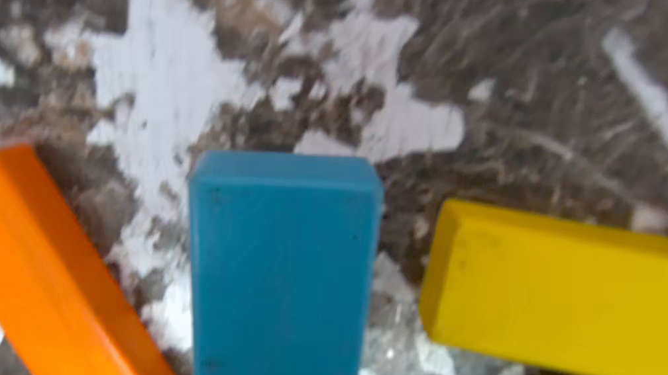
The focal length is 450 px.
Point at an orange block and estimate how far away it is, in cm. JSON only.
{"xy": [52, 303], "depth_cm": 11.7}
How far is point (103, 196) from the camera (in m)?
0.122
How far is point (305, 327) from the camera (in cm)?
7.1
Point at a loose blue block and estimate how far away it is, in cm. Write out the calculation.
Position in the image: (283, 317)
Edge pixels: (193, 369), (358, 373)
Apparent span = √((358 - 193)² + (373 - 369)²) = 165 px
Actual span ≈ 2.7 cm
Distance = focal length · actual span / apparent span = 450 · 2.7 / 165 = 7.4 cm
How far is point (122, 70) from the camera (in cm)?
11.2
